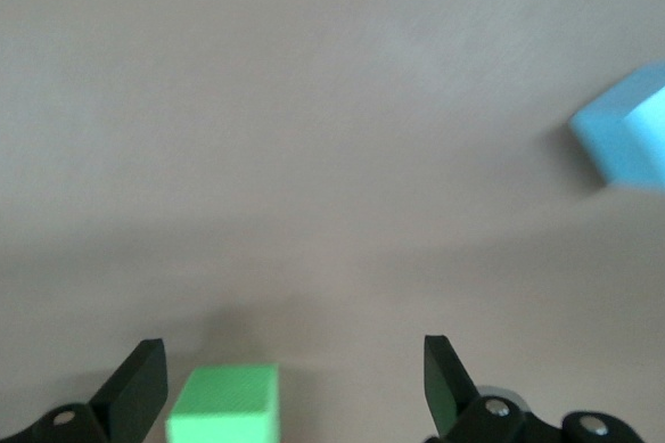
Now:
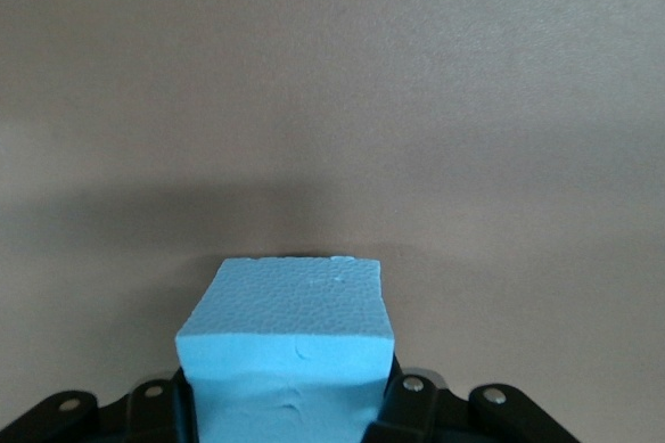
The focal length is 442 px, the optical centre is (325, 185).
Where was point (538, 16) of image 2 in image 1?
[371, 95]
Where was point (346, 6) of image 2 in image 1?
[253, 94]
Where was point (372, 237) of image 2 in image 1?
[279, 238]
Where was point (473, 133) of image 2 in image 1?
[337, 169]
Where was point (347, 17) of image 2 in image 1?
[254, 101]
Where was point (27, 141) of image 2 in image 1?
[47, 188]
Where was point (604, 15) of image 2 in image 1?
[411, 93]
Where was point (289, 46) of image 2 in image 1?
[218, 119]
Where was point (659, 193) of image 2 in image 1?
[457, 199]
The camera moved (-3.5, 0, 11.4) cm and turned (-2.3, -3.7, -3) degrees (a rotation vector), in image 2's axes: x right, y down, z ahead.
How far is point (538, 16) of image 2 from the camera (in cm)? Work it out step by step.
Match in image 1: (371, 95)
Lens distortion: small
With the camera's turn undone = (371, 95) rotated by (2.3, 3.7, 3) degrees = (406, 79)
Parallax in x = 406 - 538 = -132 px
Pixels from centre = 406 - 325 = 81 px
Depth = (focal length * move right - pixels from centre * move ahead) / parallax = (442 * (-3.5) - 81 * 11.4) / (-132) = (-1547 - 923.4) / (-132) = -2470.4 / (-132) = 18.7 cm
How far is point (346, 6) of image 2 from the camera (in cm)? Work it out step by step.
Match in image 1: (253, 94)
Lens distortion: small
With the camera's turn undone = (253, 94) rotated by (2.3, 3.7, 3) degrees = (287, 73)
Parallax in y = 73 - 6 = 67 px
Pixels from centre = 73 - 185 = -112 px
Depth = (focal length * move down - pixels from centre * move ahead) / parallax = (442 * 0 - (-112) * 11.4) / 67 = (0 - (-1276.8)) / 67 = 1276.8 / 67 = 19.1 cm
